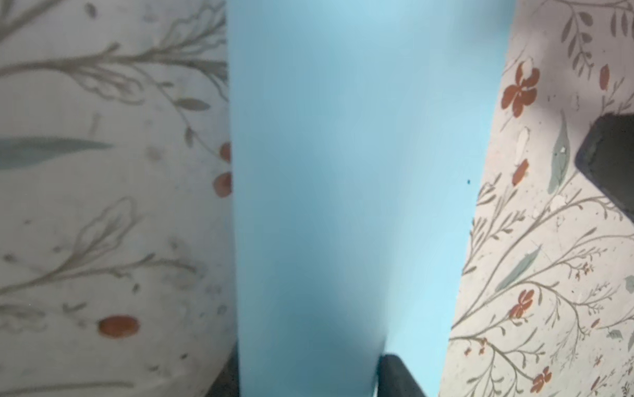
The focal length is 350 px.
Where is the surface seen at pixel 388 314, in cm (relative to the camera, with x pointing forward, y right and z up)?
(11.1, 2.2, -3.3)

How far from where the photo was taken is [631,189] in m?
0.098

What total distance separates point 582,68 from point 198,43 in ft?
0.434

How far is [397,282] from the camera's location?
0.362 ft

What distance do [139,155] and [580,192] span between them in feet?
0.563

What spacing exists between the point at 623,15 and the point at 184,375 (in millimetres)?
182

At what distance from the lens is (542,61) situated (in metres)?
0.112

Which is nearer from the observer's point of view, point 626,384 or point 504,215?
point 504,215

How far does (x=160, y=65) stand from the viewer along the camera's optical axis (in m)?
0.064

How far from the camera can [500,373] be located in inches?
6.99

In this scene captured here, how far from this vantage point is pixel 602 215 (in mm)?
171

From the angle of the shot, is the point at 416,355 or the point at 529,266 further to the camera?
the point at 529,266

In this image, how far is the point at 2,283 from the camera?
0.066m

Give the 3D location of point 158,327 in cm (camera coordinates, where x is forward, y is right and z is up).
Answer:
(8.4, -3.7, -2.8)

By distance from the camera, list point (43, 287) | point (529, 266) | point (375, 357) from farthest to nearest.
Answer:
point (529, 266) > point (375, 357) > point (43, 287)

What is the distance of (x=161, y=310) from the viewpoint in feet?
0.270
